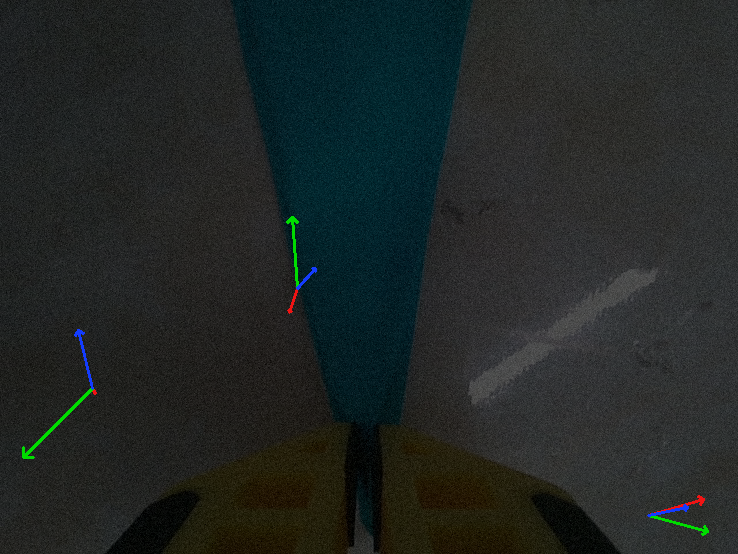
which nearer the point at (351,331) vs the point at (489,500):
The point at (489,500).
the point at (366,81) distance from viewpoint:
9.3 cm.
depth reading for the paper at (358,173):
9.5 cm.
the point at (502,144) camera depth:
9.5 cm.
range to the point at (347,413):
10.1 cm.
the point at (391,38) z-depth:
9.2 cm.
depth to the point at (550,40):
9.3 cm.
